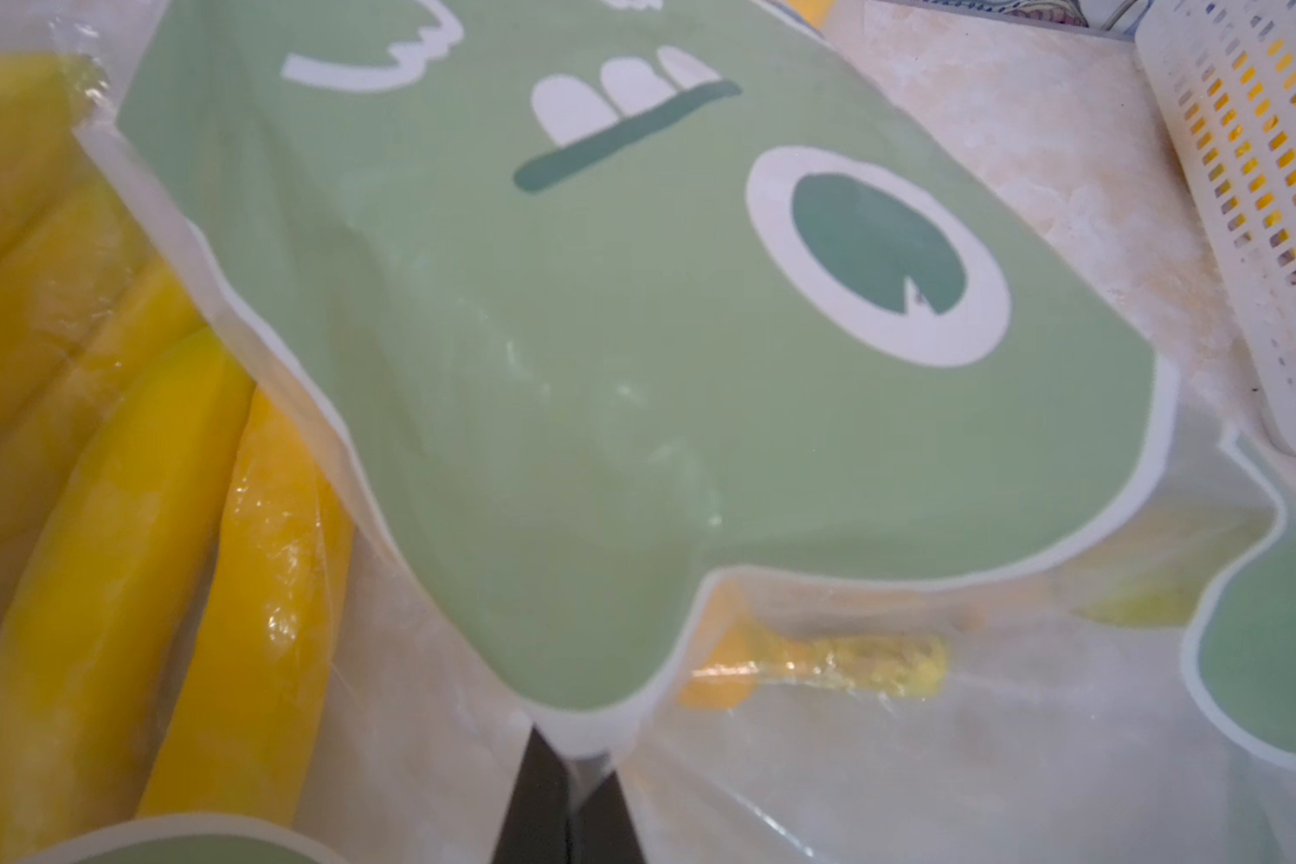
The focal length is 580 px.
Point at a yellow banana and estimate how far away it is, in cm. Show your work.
Position in the image: (232, 762)
Edges: (206, 604), (334, 639)
Apparent size = √((334 - 206)² + (639 - 604)²) = 133 px
Actual size ≈ 3.2 cm
Depth = focal length × actual size / apparent size = 580 × 3.2 / 133 = 14.0 cm
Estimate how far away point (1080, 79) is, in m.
0.351
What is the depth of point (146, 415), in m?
0.149
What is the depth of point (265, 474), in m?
0.153
